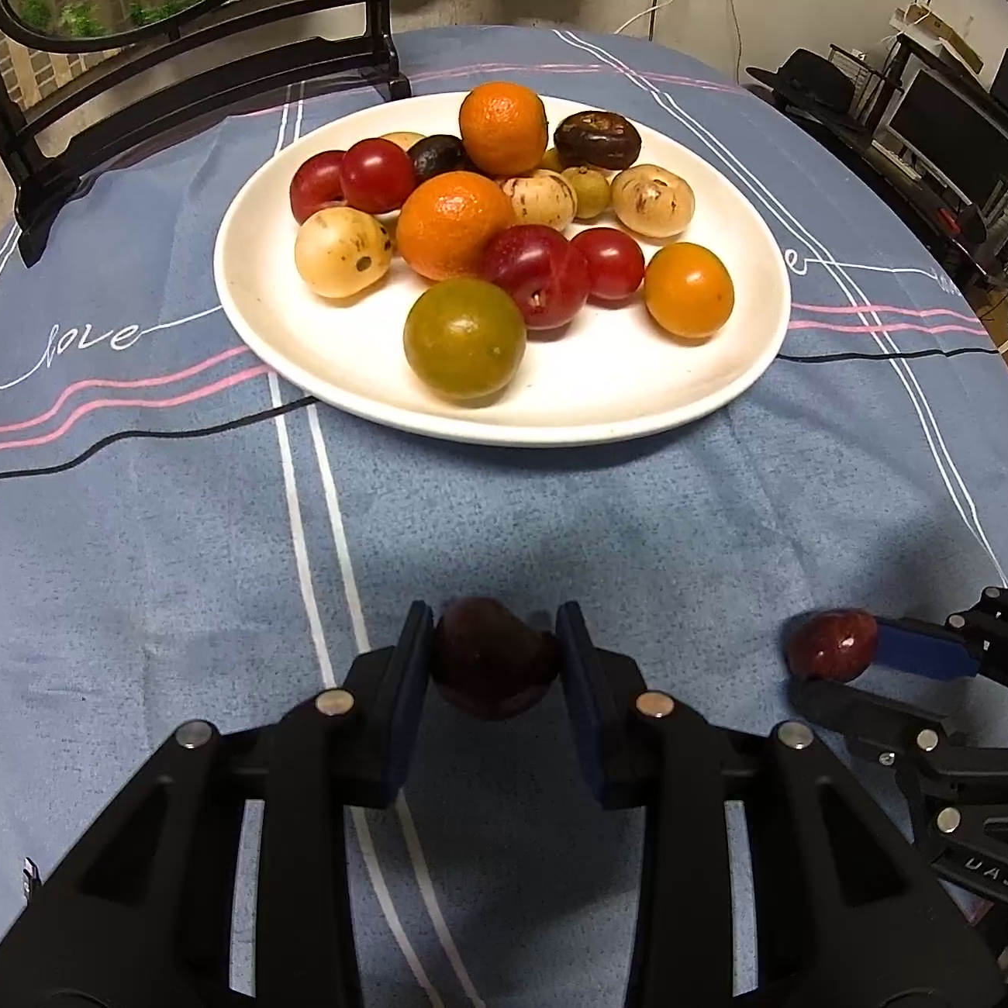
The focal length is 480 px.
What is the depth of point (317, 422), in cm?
16.0
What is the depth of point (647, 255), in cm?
20.0
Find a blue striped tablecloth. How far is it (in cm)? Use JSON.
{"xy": [104, 543], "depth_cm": 13.4}
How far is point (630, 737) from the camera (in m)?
0.073
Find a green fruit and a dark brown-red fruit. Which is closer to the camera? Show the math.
Green fruit: pixel (464, 339), depth ≈ 13.1 cm
Dark brown-red fruit: pixel (492, 660), depth ≈ 10.3 cm
Compare the depths: 10.3 < 13.1
Closer: dark brown-red fruit
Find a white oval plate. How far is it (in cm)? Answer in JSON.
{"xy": [592, 404], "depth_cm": 16.0}
